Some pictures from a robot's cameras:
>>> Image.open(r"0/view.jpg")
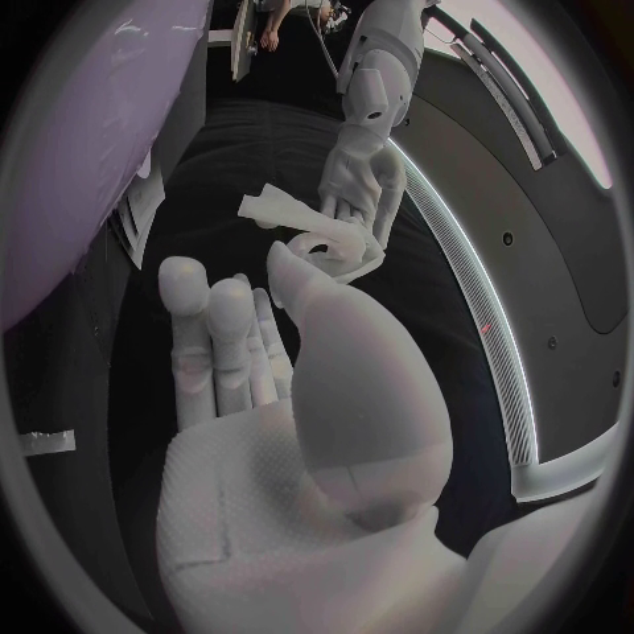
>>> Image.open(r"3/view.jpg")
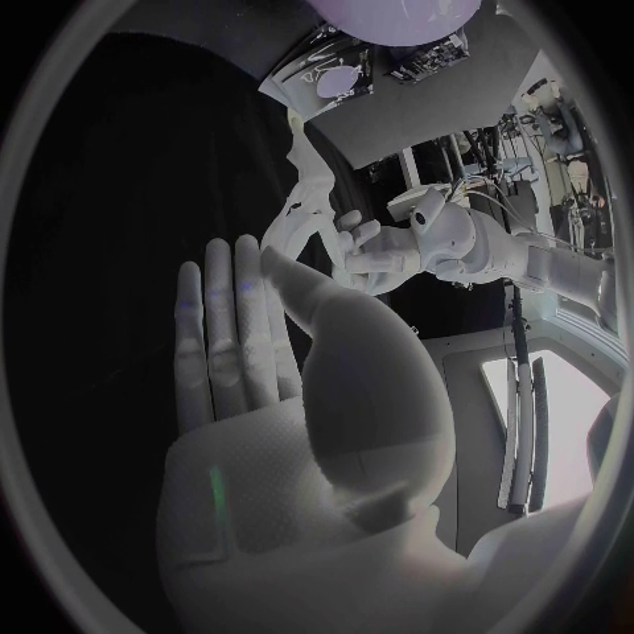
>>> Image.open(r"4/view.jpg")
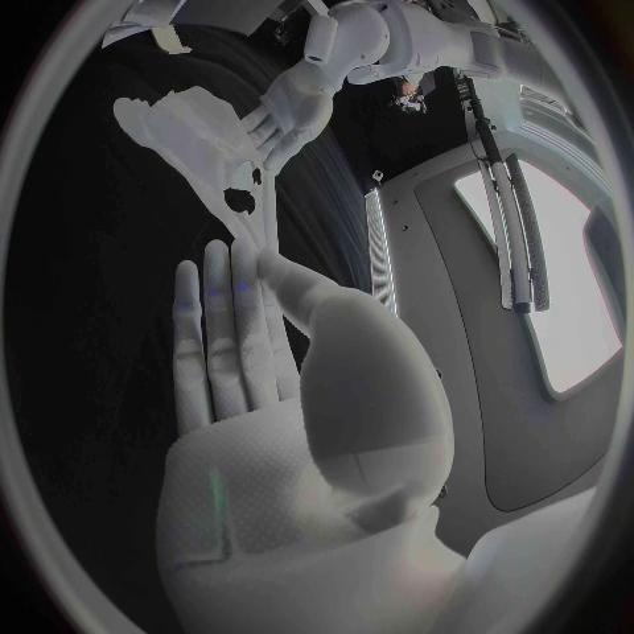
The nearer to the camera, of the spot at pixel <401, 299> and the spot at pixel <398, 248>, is the spot at pixel <401, 299>.
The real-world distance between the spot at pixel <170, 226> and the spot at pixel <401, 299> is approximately 162.9 centimetres.
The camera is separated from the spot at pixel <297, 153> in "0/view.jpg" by 105.7 centimetres.
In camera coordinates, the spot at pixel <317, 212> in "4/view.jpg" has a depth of 106.2 centimetres.
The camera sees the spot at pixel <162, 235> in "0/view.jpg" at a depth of 52.2 centimetres.
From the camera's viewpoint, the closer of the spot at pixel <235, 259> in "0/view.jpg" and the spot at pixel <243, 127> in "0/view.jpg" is the spot at pixel <235, 259> in "0/view.jpg".
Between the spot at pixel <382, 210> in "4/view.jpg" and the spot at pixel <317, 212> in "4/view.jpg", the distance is 153.8 centimetres.
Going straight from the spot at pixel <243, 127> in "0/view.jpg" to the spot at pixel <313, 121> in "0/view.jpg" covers 93.9 centimetres.
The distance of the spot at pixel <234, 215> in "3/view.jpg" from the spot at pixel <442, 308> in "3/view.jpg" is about 280.9 centimetres.
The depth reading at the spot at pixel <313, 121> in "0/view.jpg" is 155.7 centimetres.
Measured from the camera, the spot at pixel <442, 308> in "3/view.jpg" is 223.7 centimetres away.
